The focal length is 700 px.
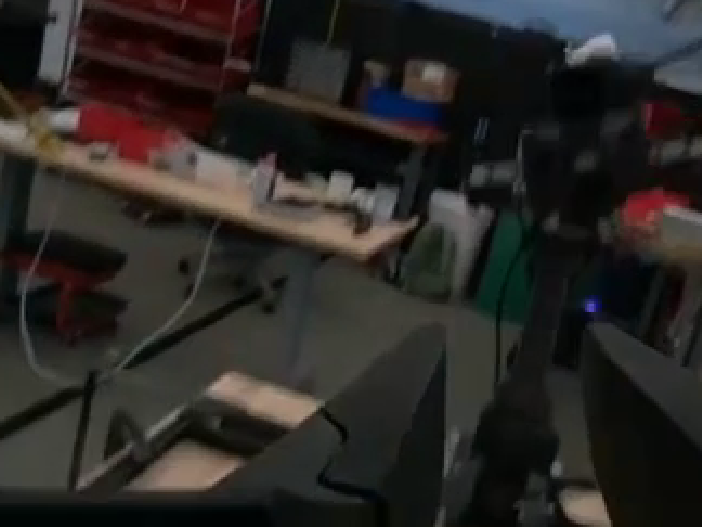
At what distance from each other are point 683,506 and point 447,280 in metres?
4.444

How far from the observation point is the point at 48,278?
9.614 ft

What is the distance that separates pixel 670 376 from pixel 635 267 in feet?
11.562

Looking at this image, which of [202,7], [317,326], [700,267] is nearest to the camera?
[700,267]

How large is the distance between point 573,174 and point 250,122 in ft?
10.358

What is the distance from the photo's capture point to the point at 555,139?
0.483 m

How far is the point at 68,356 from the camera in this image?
111.60 inches

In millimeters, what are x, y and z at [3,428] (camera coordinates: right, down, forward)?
(-1042, 499, 2330)

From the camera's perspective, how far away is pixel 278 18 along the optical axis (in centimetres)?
476.7

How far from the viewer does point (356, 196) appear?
2662mm

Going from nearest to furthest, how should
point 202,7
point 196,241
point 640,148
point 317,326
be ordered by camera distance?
1. point 640,148
2. point 317,326
3. point 196,241
4. point 202,7

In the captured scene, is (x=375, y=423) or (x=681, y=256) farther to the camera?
(x=681, y=256)

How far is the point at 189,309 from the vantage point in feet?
11.432

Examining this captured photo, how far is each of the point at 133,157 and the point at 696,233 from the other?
2.017 metres

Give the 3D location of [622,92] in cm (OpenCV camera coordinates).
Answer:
(20.4, -12.9, 49.9)

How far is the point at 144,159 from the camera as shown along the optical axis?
2.583 m

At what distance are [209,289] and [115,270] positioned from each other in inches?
32.31

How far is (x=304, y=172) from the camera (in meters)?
3.362

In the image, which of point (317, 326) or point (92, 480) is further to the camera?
point (317, 326)

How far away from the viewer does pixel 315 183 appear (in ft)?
10.021

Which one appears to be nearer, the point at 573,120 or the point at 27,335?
the point at 573,120

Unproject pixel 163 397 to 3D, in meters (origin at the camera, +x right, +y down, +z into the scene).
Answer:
(-0.664, 0.485, 2.694)

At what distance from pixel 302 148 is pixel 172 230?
1.419m
